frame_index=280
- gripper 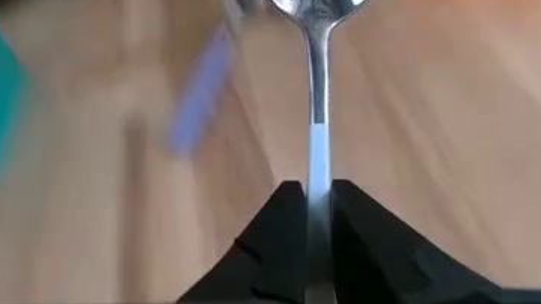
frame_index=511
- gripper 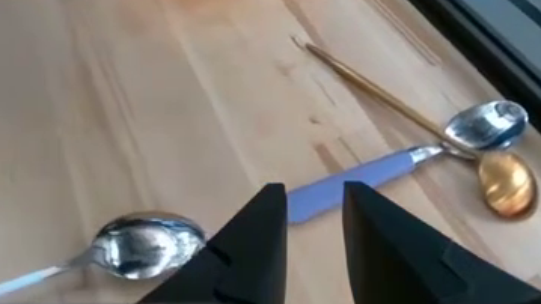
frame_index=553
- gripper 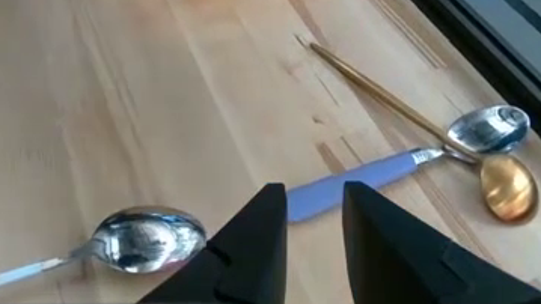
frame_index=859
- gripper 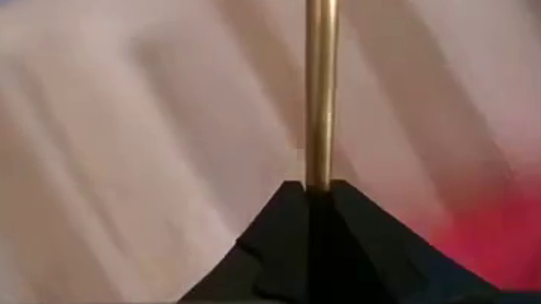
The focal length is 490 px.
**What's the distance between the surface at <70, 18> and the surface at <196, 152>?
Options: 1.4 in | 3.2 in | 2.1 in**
3.2 in

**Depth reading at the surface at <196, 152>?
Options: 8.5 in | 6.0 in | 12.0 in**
8.5 in

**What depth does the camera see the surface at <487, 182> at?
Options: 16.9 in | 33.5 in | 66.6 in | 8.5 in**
8.5 in

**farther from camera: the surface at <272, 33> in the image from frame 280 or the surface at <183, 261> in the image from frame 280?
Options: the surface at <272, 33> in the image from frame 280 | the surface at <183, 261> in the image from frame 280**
the surface at <272, 33> in the image from frame 280

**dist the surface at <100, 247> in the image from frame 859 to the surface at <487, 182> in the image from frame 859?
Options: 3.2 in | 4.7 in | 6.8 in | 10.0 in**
6.8 in

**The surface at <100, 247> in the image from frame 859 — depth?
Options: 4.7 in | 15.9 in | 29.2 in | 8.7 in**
8.7 in

